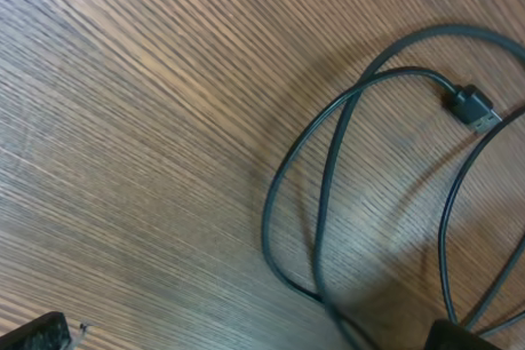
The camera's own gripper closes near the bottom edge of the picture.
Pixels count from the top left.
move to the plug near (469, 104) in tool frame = right: 0.104 m; up: 0.037 m; forward: 0.108 m
